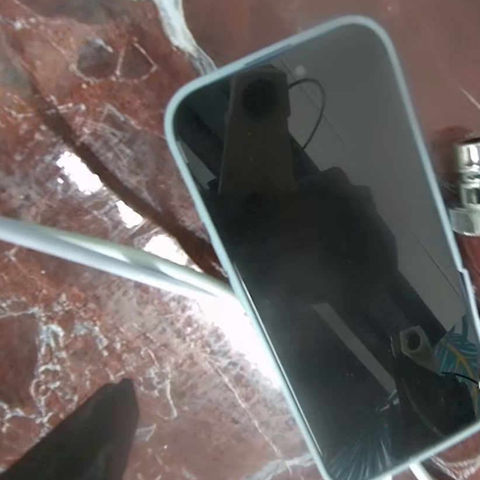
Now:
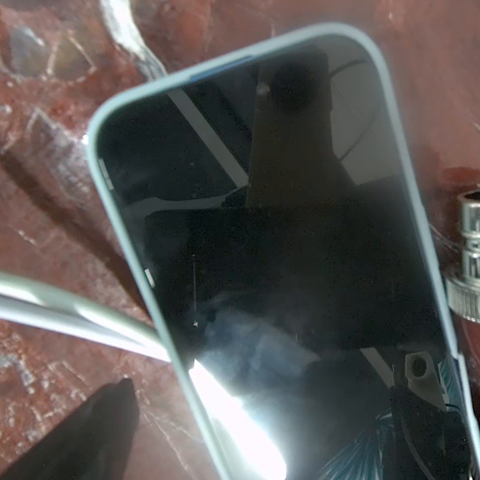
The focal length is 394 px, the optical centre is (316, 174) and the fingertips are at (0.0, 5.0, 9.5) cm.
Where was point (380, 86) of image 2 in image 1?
[389, 62]
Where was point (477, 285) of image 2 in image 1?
[472, 208]
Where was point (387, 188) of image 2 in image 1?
[399, 140]
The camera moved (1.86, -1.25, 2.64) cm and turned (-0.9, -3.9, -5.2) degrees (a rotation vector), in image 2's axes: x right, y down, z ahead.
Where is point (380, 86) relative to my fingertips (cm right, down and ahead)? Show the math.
Match in image 1: (389, 62)
Lens distortion: small
Corrected for the turn = (389, 62) rotated by (0.9, 3.9, 5.2) degrees = (428, 62)
Shift in x = 428 − 380 = 48 px
Pixels from centre = 428 − 316 = 112 px
Depth = (focal length × move right − pixels from centre × move ahead) ÷ shift = (394 × 1.86 − 112 × 2.64) ÷ 48 = (732.84 − 295.68) ÷ 48 = 437.16 ÷ 48 = 9.1 cm
Right of the camera = (x − centre x) × depth ÷ focal length = (380 − 316) × 9.1 ÷ 394 = 1.5 cm
Down from the camera = (y − centre y) × depth ÷ focal length = (86 − 174) × 9.1 ÷ 394 = -2.0 cm
From the fingertips = (right, down, depth) − fingertips = (1.5, -2.0, 9.1) − (0.0, 5.0, 9.5) = (1.5, -7.0, -0.4) cm
Between the fingers? no
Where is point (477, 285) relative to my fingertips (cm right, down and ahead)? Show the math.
Match in image 1: (472, 208)
Lens distortion: small
Corrected for the turn = (472, 208) rotated by (0.9, 3.9, 5.2) degrees = (500, 218)
Shift in y = 218 − 285 = -67 px
Pixels from centre = 218 − 174 = 44 px
Depth = (focal length × move down − pixels from centre × move ahead) ÷ shift = (394 × (-1.25) − 44 × 2.64) ÷ (-67) = (-492.5 − 116.16) ÷ (-67) = -608.66 ÷ (-67) = 9.1 cm
Right of the camera ≈ 3.7 cm
Down from the camera ≈ 2.4 cm
From the fingertips = (right, down, depth) − fingertips = (3.7, 2.4, 9.1) − (0.0, 5.0, 9.5) = (3.7, -2.6, -0.4) cm
Between the fingers? no
